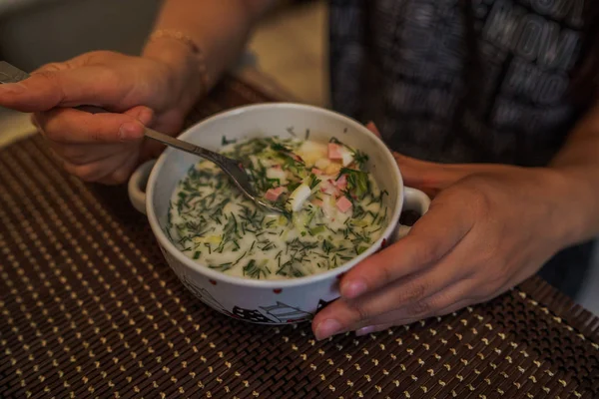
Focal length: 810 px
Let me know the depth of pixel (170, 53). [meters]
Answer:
0.544 m
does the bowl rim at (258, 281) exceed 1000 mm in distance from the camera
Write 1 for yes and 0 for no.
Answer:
0
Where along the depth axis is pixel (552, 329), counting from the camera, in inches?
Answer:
17.5 in
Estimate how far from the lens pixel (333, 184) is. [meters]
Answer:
0.476 m
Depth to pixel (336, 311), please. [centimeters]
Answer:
41.8 cm
